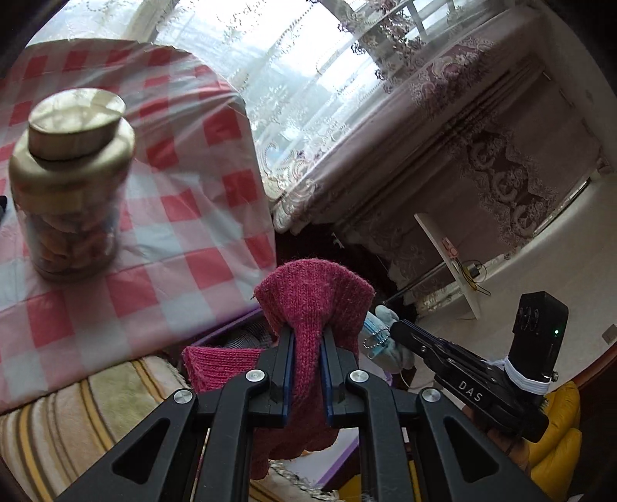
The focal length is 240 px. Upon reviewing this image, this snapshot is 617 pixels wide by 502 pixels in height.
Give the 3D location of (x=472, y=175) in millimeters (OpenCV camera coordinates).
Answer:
(1144, -621, 1236)

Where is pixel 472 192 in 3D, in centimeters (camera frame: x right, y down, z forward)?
(116.4, -51.1, 128.7)

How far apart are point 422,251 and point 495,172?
0.860 metres

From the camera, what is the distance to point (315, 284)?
0.113 m

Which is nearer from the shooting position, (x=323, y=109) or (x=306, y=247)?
(x=323, y=109)

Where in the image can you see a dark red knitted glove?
[315, 298]

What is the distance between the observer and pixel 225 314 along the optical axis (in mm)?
287

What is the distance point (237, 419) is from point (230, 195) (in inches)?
13.77

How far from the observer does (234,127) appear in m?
0.320

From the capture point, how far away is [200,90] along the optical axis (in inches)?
12.09

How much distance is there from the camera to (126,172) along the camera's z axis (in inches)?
5.98

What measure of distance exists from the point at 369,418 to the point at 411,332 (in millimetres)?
155

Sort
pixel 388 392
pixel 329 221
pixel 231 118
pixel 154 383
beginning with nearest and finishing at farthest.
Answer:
pixel 388 392
pixel 154 383
pixel 231 118
pixel 329 221

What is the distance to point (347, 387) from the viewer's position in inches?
2.95

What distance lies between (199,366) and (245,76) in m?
0.800

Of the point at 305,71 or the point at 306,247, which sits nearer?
the point at 305,71

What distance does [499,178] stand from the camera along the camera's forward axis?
1133 mm

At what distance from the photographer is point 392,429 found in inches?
2.01

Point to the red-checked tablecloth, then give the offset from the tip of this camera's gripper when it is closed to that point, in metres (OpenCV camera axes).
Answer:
(186, 216), offset (-0.176, -0.111, 0.189)

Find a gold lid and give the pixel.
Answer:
(69, 174)
